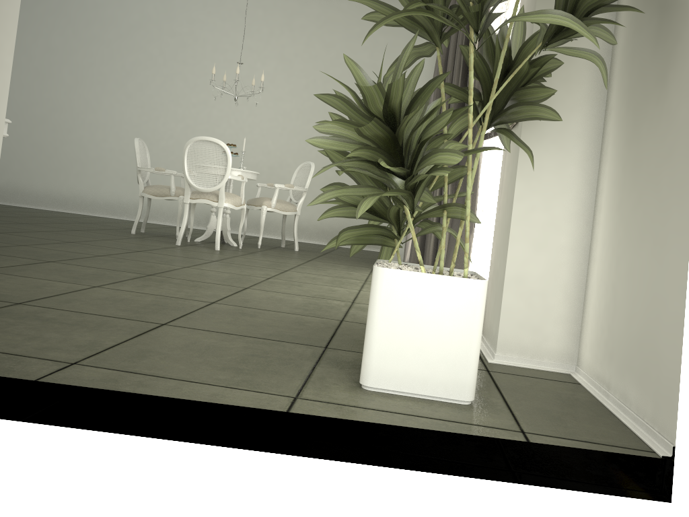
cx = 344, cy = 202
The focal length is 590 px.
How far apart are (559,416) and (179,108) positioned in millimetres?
8282

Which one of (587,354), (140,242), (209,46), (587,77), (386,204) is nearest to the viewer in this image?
(386,204)

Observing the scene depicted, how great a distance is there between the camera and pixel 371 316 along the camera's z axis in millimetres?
1705

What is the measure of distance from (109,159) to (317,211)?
3328 mm

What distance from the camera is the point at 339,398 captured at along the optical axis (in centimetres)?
159

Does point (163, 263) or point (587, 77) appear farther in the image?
point (163, 263)

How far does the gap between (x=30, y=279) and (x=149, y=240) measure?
3.01m

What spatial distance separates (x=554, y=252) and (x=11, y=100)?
9467 mm

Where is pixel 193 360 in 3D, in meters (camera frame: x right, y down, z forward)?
(-0.45, 0.48, 1.79)

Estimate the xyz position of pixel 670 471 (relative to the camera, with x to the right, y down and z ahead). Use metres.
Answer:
(0.79, 0.65, 1.44)

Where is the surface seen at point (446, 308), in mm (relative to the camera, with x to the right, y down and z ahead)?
(288, 300, 1676)

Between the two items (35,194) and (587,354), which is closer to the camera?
(587,354)

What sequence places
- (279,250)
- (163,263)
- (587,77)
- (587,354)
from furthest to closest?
(279,250) → (163,263) → (587,77) → (587,354)

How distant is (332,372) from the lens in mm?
1841

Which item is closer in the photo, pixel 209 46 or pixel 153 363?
pixel 153 363

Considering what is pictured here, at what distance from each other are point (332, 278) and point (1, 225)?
330 cm

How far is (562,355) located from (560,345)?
0.13ft

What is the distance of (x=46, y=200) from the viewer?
9.23 m

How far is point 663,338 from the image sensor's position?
5.13 ft

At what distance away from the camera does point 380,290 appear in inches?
66.8

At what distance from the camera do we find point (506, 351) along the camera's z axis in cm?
227

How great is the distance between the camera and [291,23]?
8.94m

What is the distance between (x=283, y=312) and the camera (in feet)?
9.10
